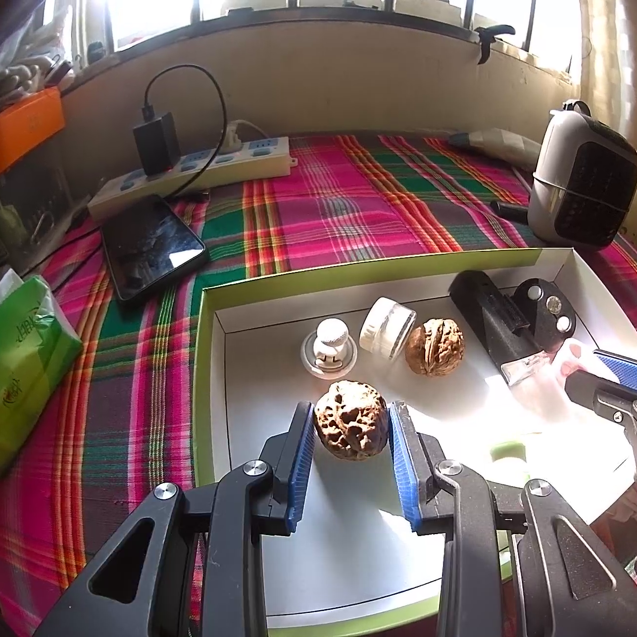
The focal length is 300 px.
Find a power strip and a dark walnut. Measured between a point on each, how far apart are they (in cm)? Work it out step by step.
Power strip: at (262, 158), depth: about 26.4 cm
Dark walnut: at (350, 416), depth: about 10.8 cm
Gap in the image plane: about 23.0 cm
Depth gap = 26.4 - 10.8 = 15.6 cm
Straight-line distance = sqrt(gap in the image plane^2 + depth gap^2) = sqrt(23.0^2 + 15.6^2) = 27.8 cm
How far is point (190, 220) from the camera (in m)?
0.231
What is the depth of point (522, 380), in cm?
14.5
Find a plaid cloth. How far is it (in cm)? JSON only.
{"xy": [112, 432], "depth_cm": 11.8}
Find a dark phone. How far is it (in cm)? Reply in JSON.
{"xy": [151, 248], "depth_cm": 19.3}
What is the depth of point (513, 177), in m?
0.340
